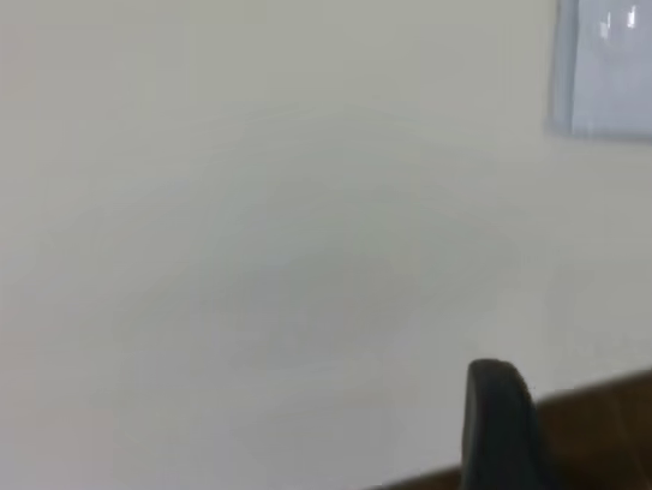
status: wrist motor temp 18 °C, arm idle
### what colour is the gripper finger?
Dark grey or black

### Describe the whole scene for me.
Most of the view is a plain, pale, slightly blurry surface. A light grey-blue rectangular item with bright reflections is partly visible at the top right. At the bottom right there's a dark gripper finger in front of a dark brown area.

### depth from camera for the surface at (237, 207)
It's 53.1 cm away.

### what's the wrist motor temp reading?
18 °C

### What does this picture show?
A mostly blank off-white surface, with part of a shiny pale rectangle in one corner and a gripper finger against something brown in another.

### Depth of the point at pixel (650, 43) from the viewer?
55.3 cm, roughly.

